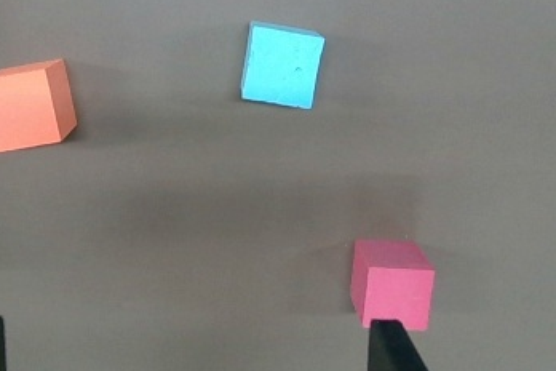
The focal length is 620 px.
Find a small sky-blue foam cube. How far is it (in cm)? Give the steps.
Position in the image: (281, 53)
Opposite edges: (276, 102), (287, 28)
Size in the image = √((287 − 276)² + (102 − 28)²) = 75 px
Actual size ≈ 6.1 cm
Distance = focal length × actual size ÷ size in the image = 620 × 6.1 ÷ 75 = 50.4 cm
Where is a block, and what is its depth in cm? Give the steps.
Position in the image: (26, 101)
Opposite edges: (19, 67), (34, 146)
Size in the image = √((34 − 19)² + (146 − 67)²) = 80 px
Actual size ≈ 6.5 cm
Distance = focal length × actual size ÷ size in the image = 620 × 6.5 ÷ 80 = 50.4 cm
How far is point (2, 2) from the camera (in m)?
0.546
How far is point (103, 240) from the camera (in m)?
0.592
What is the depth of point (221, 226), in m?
0.590
